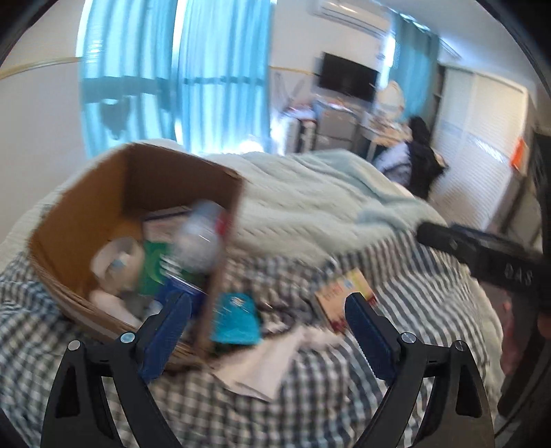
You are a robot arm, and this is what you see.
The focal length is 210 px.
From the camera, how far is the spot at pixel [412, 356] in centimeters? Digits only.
5.3
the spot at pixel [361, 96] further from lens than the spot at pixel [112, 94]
yes
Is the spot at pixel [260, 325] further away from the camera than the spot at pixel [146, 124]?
no
